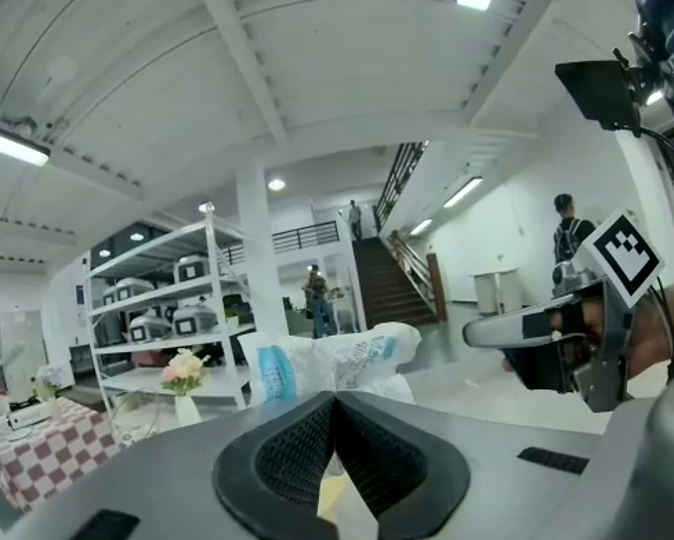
Of the pair the point at column 253, row 285 and the point at column 321, row 290, the one farther out is the point at column 321, row 290.
In the depth comparison of the point at column 321, row 102 and the point at column 286, row 256, the closer one is the point at column 321, row 102.
Seen from the camera, the point at column 370, row 216 lies at a depth of 8.03 metres.
From the viewpoint of this photo, the point at column 301, row 199 is 7.99 metres away.
distance from the point at column 253, row 285 to the point at column 321, row 290 is roughly 2.47 metres
The point at column 286, row 256 lies at a distance from the point at column 370, row 216 of about 3.58 metres.
From the lens, the point at column 192, row 321 is about 1.50 metres away.
